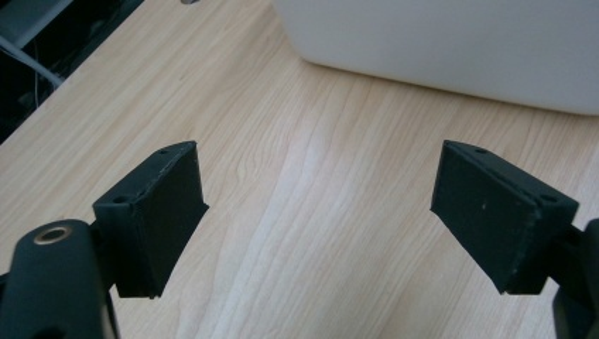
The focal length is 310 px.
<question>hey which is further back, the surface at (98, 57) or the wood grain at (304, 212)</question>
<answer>The surface at (98, 57) lies farther out.</answer>
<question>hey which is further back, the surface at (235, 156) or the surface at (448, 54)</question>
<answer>The surface at (235, 156) lies farther out.</answer>
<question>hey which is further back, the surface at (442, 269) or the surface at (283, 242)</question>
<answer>The surface at (283, 242) lies farther out.</answer>
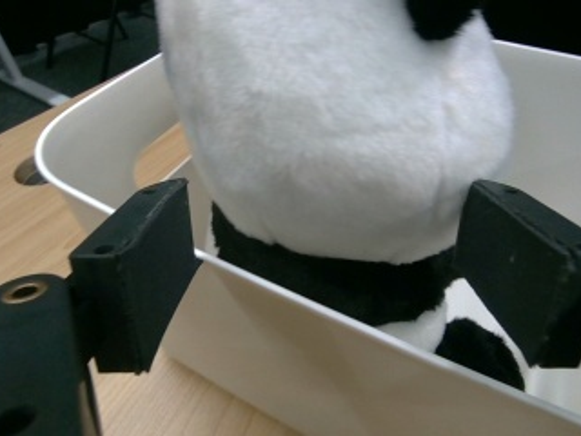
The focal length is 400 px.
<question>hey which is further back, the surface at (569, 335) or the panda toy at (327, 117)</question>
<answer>The panda toy at (327, 117) lies farther out.</answer>
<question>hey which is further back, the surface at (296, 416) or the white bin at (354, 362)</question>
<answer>The surface at (296, 416) lies farther out.</answer>
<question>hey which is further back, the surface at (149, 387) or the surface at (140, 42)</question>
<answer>The surface at (140, 42) lies farther out.</answer>
